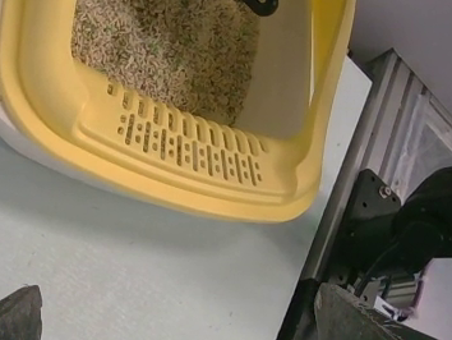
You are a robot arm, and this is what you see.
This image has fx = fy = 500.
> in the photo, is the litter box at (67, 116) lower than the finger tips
No.
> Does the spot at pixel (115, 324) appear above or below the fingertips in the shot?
The spot at pixel (115, 324) appears below the fingertips in the shot.
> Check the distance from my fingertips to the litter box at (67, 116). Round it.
0.19 meters, roughly.
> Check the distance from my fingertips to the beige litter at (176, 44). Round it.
0.36 meters, roughly.
